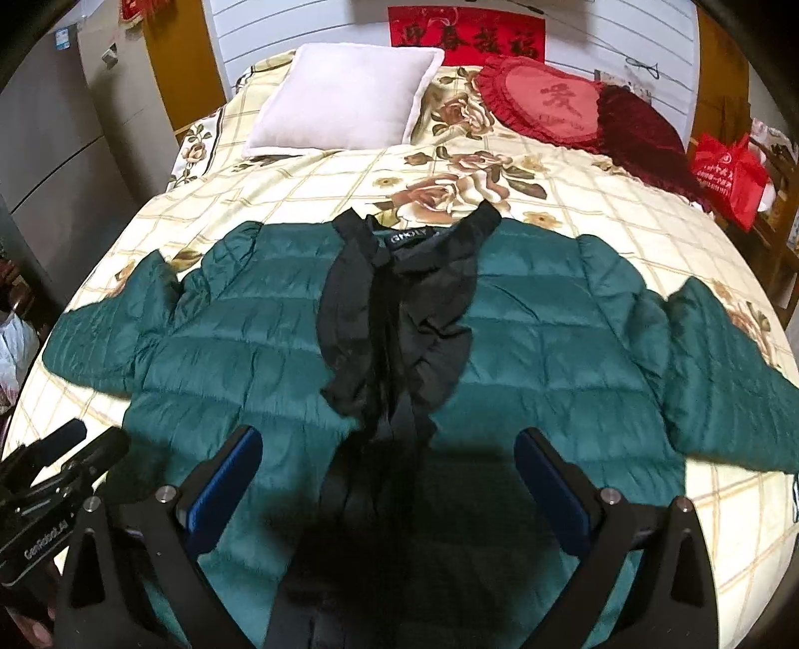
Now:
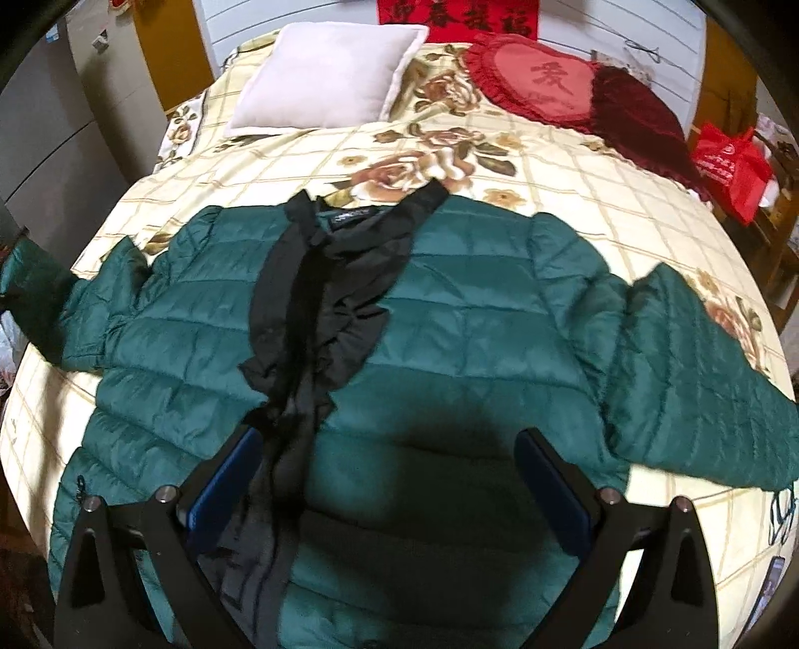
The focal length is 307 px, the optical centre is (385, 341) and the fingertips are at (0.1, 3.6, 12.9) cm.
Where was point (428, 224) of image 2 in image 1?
[488, 246]
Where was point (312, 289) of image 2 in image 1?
[385, 308]
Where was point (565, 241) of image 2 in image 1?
[611, 261]
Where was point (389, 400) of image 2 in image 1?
[487, 417]
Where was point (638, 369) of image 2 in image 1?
[690, 371]
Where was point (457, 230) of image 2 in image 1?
[517, 252]
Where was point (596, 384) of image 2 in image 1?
[656, 387]
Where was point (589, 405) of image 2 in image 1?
[652, 407]
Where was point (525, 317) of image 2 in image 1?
[590, 332]
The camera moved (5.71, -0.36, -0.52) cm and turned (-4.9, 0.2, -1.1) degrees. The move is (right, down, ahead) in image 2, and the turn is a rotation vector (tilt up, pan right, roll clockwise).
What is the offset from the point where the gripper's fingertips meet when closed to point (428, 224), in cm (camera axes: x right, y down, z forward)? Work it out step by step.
In image 1: (488, 246)
Lens distortion: too large to triangulate
Depth ≈ 25.6 cm
Right of the camera ≈ 3.8 cm
Down from the camera ≈ -10.4 cm
From the fingertips = (right, down, depth) - fingertips = (3.8, -10.4, 25.6) - (0.1, 3.6, 12.9) = (3.7, -14.0, 12.7) cm
Between the fingers? no
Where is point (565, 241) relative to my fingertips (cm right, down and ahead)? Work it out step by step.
In image 1: (611, 261)
Lens distortion: too large to triangulate
Depth ≈ 22.2 cm
Right of the camera ≈ 15.6 cm
Down from the camera ≈ -8.6 cm
From the fingertips = (right, down, depth) - fingertips = (15.6, -8.6, 22.2) - (0.1, 3.6, 12.9) = (15.5, -12.2, 9.3) cm
Between the fingers? no
